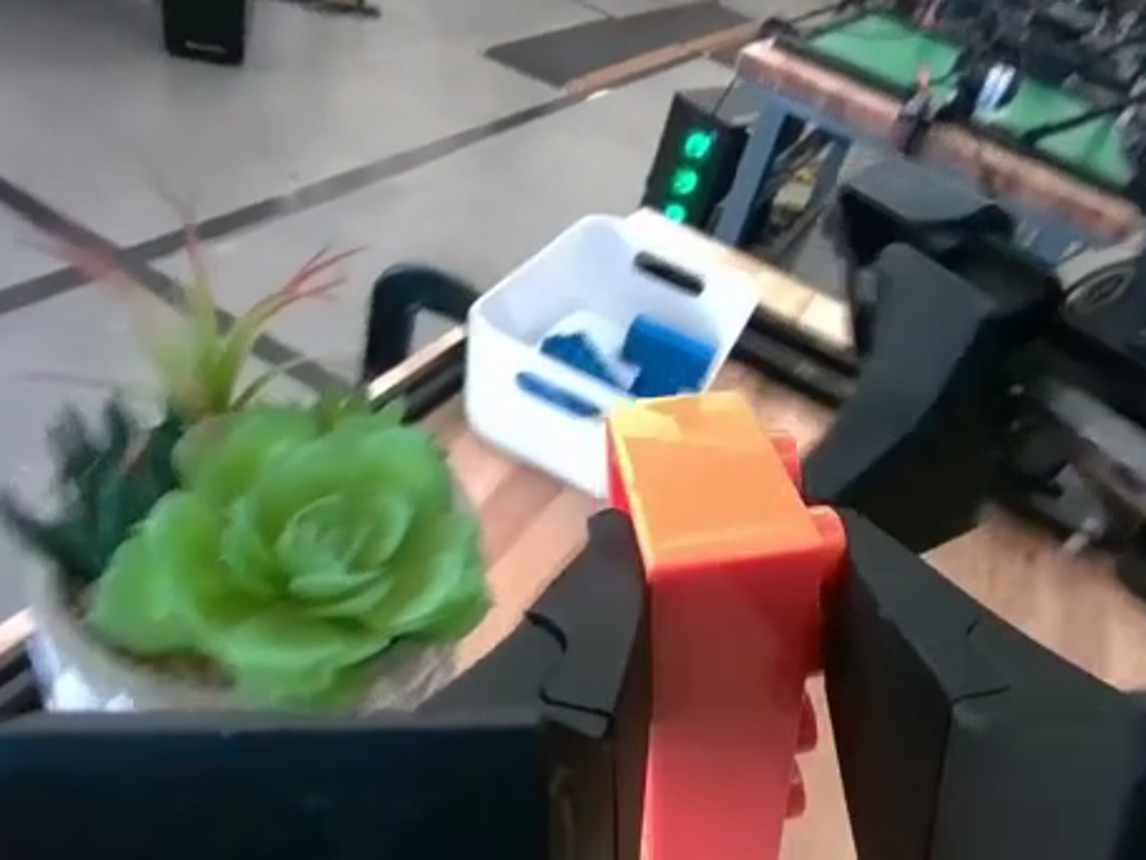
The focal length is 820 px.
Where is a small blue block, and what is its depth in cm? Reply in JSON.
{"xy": [669, 355], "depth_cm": 57.2}
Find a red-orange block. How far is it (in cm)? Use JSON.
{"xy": [742, 549], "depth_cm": 8.9}
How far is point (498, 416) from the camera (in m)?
0.48
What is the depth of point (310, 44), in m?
3.31
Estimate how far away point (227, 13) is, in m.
2.86
